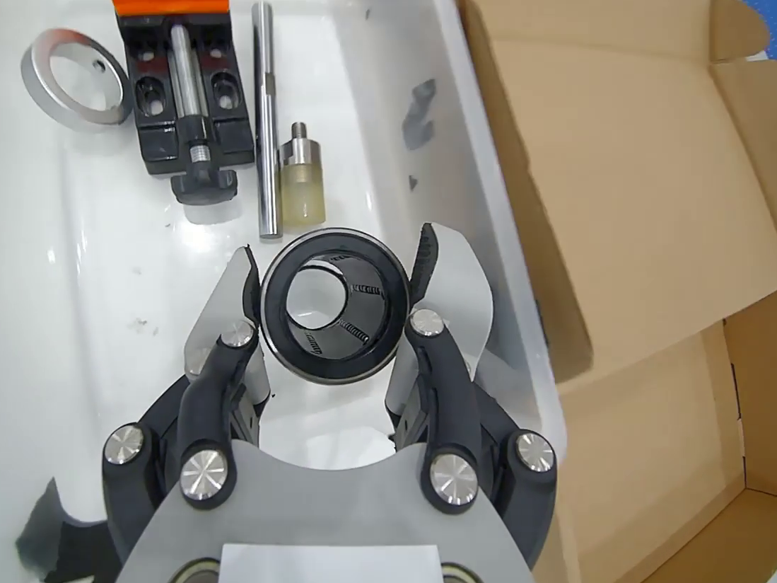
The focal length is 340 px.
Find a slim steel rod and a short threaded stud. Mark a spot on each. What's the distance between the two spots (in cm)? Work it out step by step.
Slim steel rod: at (266, 114), depth ≈ 21.1 cm
Short threaded stud: at (302, 179), depth ≈ 19.6 cm
Difference in the image plane ≈ 4.9 cm
Depth difference = 21.1 − 19.6 = 1.5 cm
Distance = √(difference in the image plane² + depth difference²) = √(4.9² + 1.5²) = 5.1 cm
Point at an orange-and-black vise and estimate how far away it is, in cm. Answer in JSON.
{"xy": [175, 71], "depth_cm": 18.0}
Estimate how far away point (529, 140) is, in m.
0.198
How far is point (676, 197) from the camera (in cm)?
22.3
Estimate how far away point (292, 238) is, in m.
0.206
